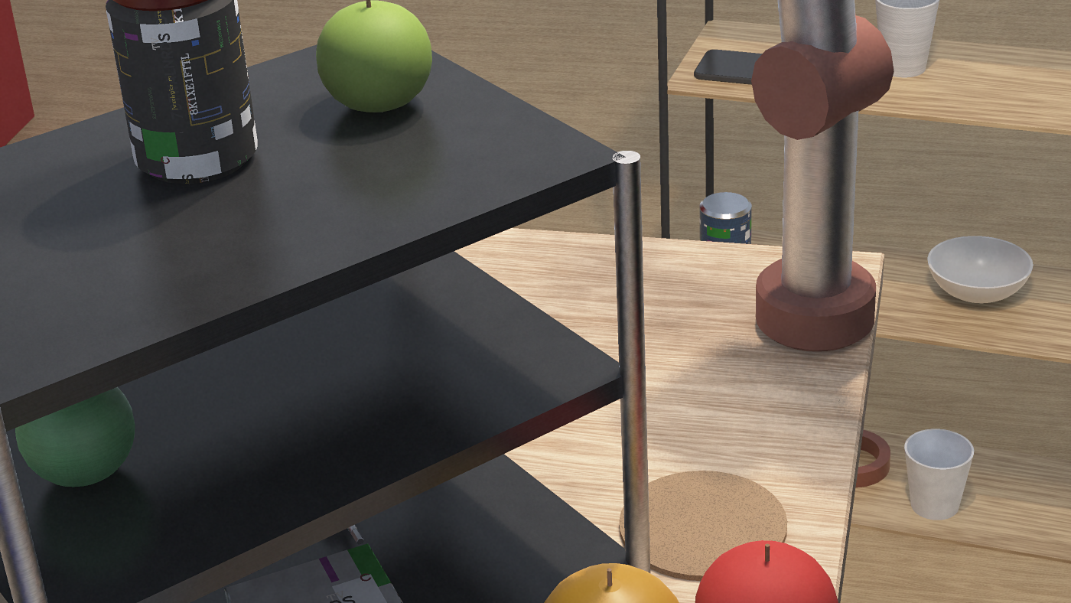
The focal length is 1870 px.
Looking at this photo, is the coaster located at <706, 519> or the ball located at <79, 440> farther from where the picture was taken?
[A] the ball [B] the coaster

[B] the coaster

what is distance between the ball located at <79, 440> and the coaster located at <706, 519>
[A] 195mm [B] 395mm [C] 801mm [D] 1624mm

[B] 395mm

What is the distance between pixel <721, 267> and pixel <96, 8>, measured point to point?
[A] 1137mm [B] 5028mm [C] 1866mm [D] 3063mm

[D] 3063mm

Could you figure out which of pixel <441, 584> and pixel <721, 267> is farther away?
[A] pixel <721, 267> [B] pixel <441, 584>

[A] pixel <721, 267>

